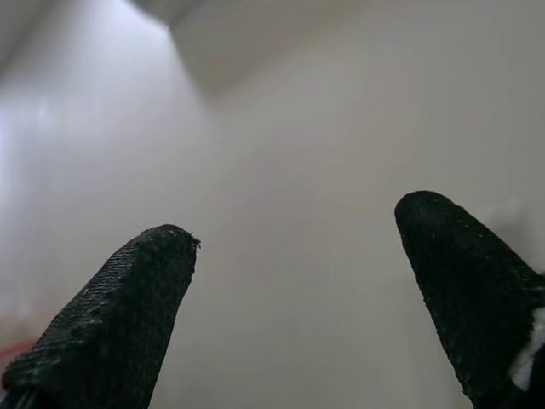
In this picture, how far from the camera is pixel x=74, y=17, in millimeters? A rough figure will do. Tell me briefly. The depth is 801 mm.
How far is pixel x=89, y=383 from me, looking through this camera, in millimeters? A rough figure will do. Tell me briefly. I'd estimate 55 mm.
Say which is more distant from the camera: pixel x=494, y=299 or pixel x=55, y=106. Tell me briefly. Pixel x=55, y=106 is further.
